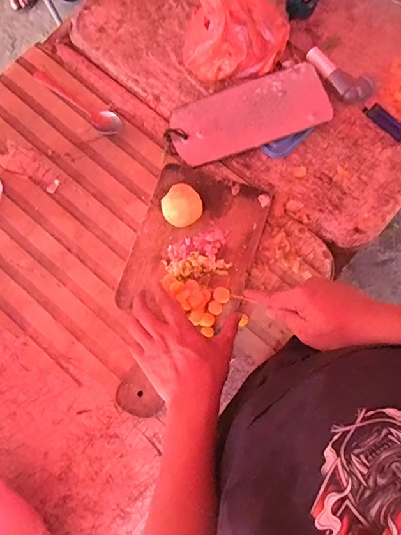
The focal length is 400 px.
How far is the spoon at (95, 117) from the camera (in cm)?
62.5
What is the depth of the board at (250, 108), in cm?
61.2
